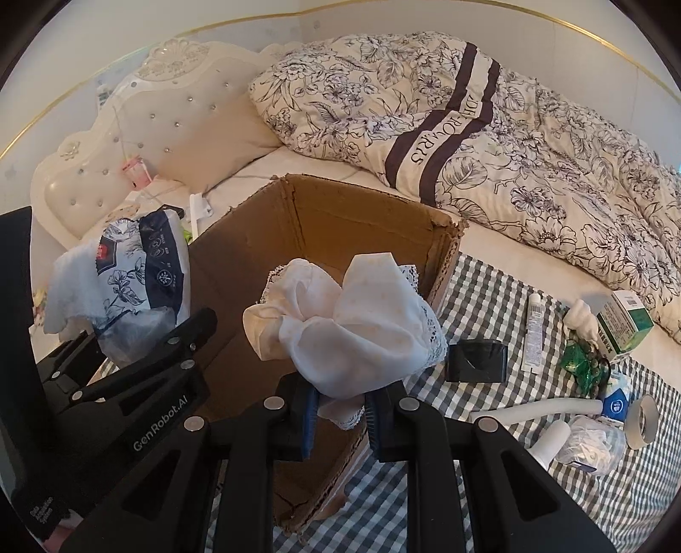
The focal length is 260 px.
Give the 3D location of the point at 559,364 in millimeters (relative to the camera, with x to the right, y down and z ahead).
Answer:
(294, 105, 249)

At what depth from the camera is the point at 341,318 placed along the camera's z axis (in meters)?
0.088

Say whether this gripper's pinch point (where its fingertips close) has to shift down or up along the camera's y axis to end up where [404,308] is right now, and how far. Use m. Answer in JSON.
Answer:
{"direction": "up", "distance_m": 0.029}

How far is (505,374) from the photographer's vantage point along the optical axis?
24.3cm

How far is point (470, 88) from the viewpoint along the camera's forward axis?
19.77 inches

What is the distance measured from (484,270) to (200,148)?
0.820 m

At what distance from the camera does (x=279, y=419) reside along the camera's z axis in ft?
0.236

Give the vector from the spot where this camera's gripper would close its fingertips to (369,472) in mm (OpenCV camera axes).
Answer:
(29, 155, 90)

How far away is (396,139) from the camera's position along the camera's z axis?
49.0cm

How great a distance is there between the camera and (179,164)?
2.154 feet

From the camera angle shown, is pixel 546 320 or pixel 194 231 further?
pixel 194 231

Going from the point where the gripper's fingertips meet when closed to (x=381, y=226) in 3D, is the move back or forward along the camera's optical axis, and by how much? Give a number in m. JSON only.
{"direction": "forward", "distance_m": 0.147}

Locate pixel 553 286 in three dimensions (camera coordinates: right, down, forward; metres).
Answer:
(0.347, 0.001, 0.325)

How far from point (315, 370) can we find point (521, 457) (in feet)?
0.230

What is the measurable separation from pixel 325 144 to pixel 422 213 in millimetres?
463

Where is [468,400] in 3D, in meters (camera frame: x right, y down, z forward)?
(0.143, 0.128, 0.249)

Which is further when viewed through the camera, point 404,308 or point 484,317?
point 484,317

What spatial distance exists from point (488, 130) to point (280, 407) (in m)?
0.720

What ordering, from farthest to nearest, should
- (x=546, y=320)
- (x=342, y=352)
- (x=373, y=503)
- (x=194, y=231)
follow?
(x=194, y=231) → (x=546, y=320) → (x=373, y=503) → (x=342, y=352)

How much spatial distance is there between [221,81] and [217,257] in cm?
110.5

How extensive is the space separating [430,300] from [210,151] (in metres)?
0.765

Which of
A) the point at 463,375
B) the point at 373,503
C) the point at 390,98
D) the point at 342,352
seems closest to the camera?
the point at 342,352

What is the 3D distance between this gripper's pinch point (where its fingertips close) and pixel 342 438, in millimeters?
164

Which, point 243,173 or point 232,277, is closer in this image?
point 232,277

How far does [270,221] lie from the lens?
31.2 centimetres

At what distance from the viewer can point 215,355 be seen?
1.020 ft

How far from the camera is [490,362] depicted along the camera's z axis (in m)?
0.245
